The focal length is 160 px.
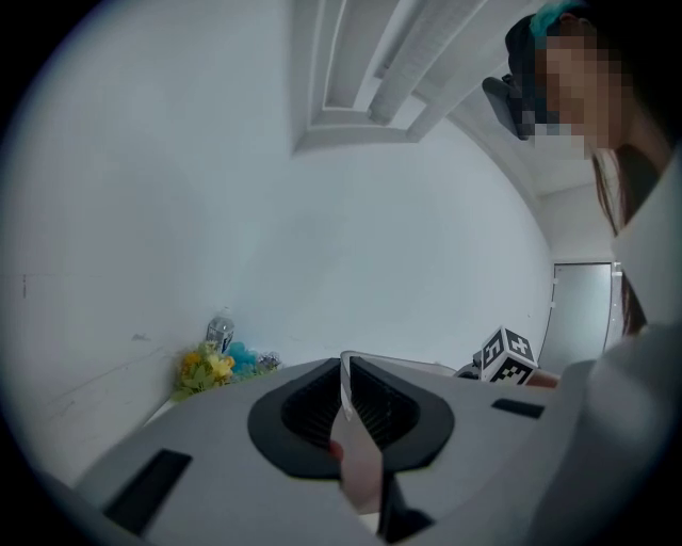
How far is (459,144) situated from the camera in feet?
2.565

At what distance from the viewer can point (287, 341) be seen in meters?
0.548

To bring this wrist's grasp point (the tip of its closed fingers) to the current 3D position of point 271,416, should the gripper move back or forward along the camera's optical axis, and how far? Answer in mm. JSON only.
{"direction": "back", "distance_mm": 65}

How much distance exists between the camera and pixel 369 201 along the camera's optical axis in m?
0.623

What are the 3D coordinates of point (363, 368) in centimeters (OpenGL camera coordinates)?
(1.2, -5.6, -8.6)

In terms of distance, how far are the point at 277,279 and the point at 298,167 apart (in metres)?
0.443

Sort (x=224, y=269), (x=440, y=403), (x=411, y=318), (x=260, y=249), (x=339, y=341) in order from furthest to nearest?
(x=411, y=318) → (x=339, y=341) → (x=260, y=249) → (x=224, y=269) → (x=440, y=403)

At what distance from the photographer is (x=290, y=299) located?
0.554 m

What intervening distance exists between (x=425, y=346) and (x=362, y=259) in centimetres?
52.1

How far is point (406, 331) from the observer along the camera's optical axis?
663 millimetres

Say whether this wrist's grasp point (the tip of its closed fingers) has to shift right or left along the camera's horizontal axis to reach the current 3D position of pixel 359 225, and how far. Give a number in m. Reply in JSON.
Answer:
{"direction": "right", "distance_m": 0.056}

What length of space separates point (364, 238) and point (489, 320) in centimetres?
99.9

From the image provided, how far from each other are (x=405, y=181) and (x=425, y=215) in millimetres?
186

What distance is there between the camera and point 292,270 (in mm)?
556

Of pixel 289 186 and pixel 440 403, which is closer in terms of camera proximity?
pixel 440 403

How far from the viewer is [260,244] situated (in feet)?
1.737

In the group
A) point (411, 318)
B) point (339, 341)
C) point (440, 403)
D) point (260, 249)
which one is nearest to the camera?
point (440, 403)

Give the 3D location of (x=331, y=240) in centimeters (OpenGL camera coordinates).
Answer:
(-4.2, 12.0, -58.9)

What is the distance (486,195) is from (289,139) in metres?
1.227

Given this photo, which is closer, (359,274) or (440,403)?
(440,403)

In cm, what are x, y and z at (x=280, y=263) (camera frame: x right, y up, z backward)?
(-22.0, 3.1, -54.7)

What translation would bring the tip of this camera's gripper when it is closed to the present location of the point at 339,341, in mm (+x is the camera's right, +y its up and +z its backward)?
(-22, -213, -484)

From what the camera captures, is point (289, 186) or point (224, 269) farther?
point (289, 186)

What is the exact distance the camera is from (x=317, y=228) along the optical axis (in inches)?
22.69

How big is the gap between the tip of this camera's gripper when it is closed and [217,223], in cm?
38.6

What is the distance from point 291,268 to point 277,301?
12.8cm

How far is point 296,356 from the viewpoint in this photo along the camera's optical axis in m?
0.555
